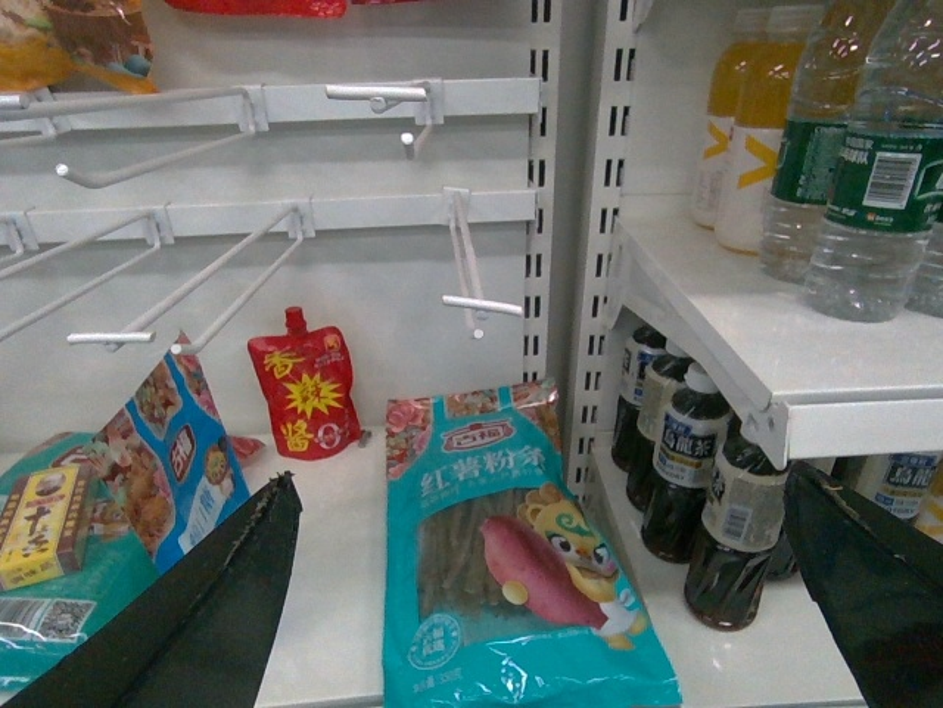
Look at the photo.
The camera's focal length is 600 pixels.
For a 70 millimetres opening, is the red pouch near (302, 368) narrow enough?
no
Depth of the teal noodle bag near (516, 611) from the viewer? (Unit: millimetres) Just the number.
436
From this vantage point, how far off is the teal snack bag near (47, 618)? (Unit: millimetres) Just the number.
424
In this picture, how far from the camera is the red pouch near (302, 368)? (Unit: millimetres) Just the number.
619
